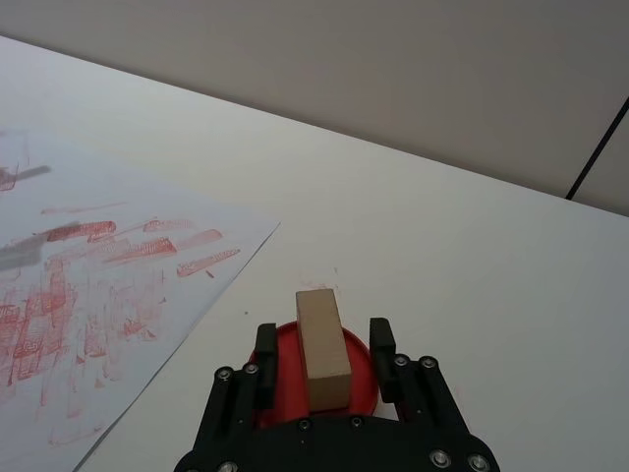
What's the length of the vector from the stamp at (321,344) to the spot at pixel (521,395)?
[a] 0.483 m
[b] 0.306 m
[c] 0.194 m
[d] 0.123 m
[d]
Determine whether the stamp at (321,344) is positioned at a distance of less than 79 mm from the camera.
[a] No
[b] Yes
[a]
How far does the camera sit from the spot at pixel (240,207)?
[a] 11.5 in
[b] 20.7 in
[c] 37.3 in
[a]
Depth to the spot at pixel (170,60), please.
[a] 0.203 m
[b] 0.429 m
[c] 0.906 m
[b]
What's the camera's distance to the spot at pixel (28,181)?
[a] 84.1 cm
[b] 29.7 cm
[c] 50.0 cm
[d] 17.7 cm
[b]
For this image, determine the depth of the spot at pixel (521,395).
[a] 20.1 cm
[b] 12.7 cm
[a]
